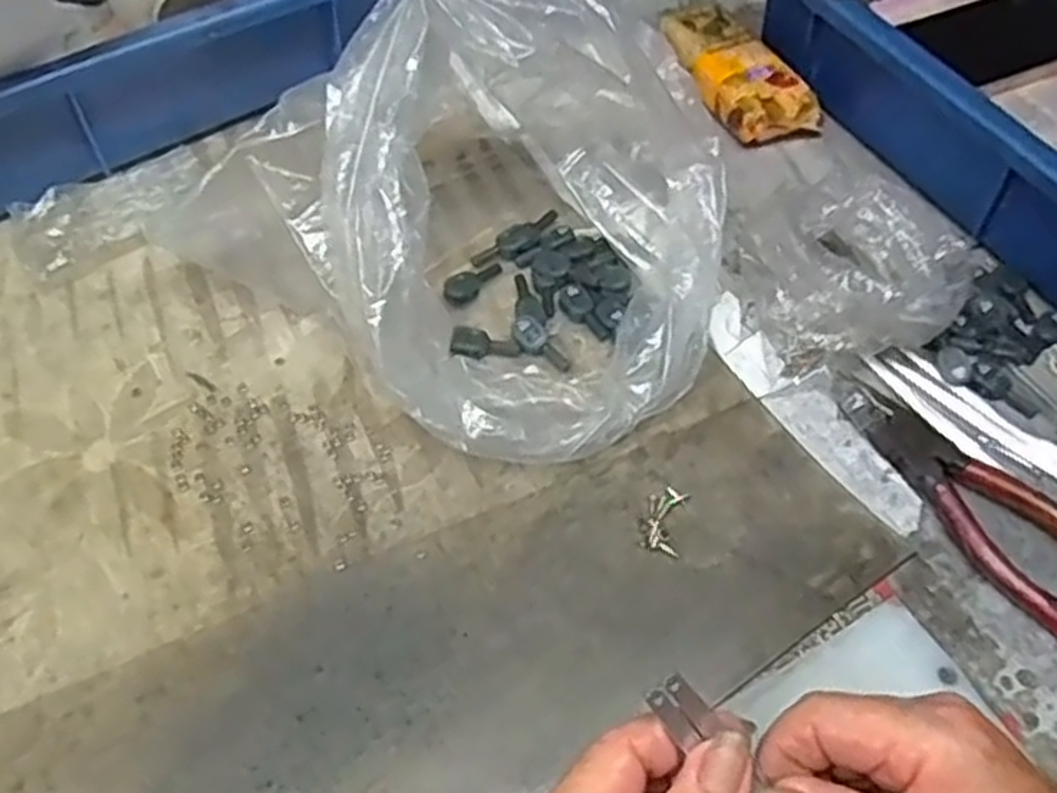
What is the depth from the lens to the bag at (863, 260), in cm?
44.8
